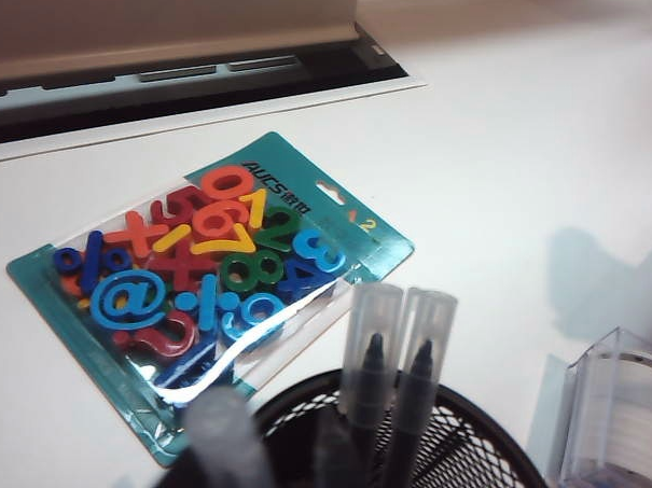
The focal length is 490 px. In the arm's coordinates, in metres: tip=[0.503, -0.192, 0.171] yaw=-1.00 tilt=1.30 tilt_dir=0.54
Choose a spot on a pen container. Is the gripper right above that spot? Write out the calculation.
Pen container: pixel (466, 450)
Going straight down, the gripper lands at: (267, 480)
Error right in the image: about 0.056 m
Error up in the image: about 0.014 m
Image right, in the arm's axes = (cos(yaw), sin(yaw)) = (cos(-1.00), sin(-1.00)) = (0.540, -0.841)
Image up, in the arm's axes = (-sin(yaw), cos(yaw)) = (0.841, 0.540)
Move = error right * image right + error up * image up = 0.056 * (0.540, -0.841) + 0.014 * (0.841, 0.540) = (0.042, -0.040) m
Target = tip + move = (0.503, -0.192) + (0.042, -0.040) = (0.545, -0.232) m
Length of the move = sqrt(0.042^2 + (-0.040)^2) = 0.058 m
Lined up (within 0.02 m)? 0.058 >= 0.02, so no
